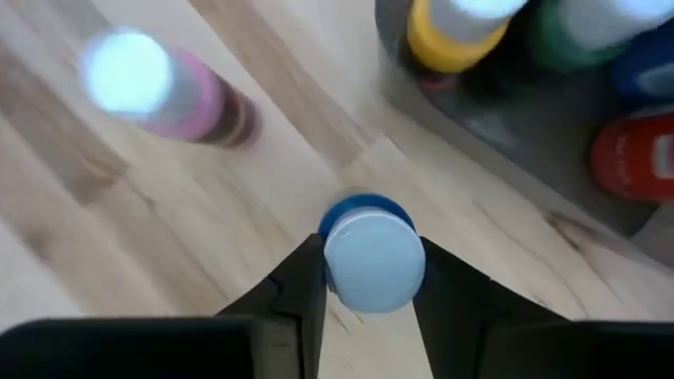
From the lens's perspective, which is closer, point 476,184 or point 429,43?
point 429,43

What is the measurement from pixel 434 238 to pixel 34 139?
25.0 centimetres

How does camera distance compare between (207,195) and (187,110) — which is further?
(207,195)

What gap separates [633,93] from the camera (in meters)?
0.179

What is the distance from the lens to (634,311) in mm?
202

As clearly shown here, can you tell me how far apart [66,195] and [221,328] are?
0.767ft

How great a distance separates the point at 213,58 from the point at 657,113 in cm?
23.2

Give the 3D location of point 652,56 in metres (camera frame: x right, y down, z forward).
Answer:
(0.150, -0.064, 0.163)

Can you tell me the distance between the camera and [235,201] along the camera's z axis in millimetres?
207

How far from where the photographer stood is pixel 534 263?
203 mm

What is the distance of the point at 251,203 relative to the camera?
0.677ft

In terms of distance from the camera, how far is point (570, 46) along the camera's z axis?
0.116 metres

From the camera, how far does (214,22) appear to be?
20.1 centimetres

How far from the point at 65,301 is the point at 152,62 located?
0.626 feet

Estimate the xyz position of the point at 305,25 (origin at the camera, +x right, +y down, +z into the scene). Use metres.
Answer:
(-0.019, -0.096, 0.200)

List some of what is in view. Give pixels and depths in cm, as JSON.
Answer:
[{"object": "blue paint bottle", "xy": [368, 256], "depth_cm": 9.0}]

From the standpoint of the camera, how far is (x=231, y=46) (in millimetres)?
202

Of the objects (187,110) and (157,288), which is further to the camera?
(157,288)
